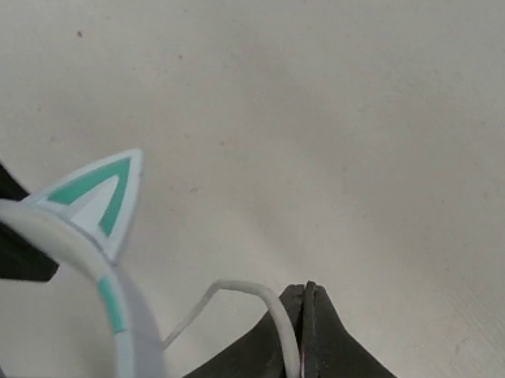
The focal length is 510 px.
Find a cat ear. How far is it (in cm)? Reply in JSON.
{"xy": [95, 198], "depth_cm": 20.2}
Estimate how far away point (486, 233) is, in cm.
37.0
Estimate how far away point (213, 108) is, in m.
0.43
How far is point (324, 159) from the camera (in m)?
0.40
